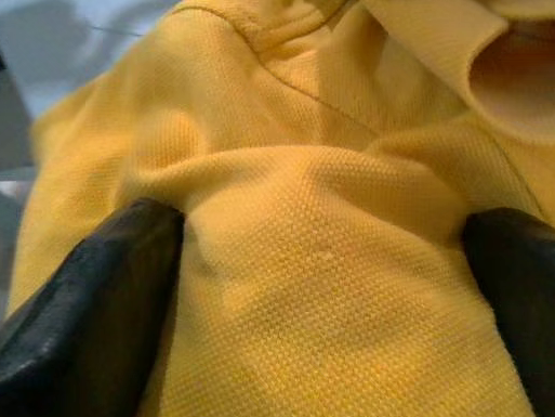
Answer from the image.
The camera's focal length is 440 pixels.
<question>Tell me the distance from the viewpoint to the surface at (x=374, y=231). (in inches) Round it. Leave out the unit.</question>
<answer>3</answer>
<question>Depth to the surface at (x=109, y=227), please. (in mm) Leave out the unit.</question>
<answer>80</answer>
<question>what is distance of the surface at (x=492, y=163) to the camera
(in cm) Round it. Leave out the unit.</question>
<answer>9</answer>
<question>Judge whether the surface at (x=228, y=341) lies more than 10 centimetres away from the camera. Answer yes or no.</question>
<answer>no</answer>
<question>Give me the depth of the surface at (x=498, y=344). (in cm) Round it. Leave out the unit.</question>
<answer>7</answer>
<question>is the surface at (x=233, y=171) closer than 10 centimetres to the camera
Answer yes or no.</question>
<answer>yes</answer>
